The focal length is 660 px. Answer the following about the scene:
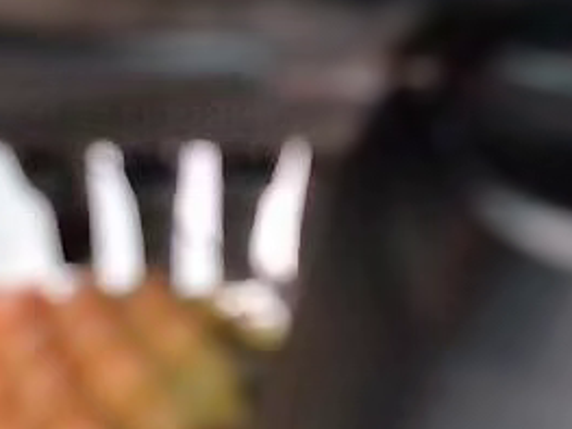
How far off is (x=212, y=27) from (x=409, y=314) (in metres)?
0.025

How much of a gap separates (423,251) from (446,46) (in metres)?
0.015

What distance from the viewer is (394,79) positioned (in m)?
0.056

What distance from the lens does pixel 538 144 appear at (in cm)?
5.5

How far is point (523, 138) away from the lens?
0.178 ft

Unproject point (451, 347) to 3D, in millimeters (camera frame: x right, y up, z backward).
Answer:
(12, -10, -50)

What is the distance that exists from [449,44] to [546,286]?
0.019m

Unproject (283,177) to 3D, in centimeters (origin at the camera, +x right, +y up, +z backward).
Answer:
(-0.1, 0.6, -12.0)

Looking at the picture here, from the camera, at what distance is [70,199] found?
129 mm

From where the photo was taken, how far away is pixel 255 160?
111mm

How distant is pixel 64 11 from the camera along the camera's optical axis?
0.047m

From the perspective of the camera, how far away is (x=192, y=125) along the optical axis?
2.51 inches

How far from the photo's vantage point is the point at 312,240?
65 millimetres

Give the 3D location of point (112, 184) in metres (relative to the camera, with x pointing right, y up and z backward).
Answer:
(-0.035, 0.006, -0.133)

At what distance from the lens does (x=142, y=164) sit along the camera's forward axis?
120 millimetres
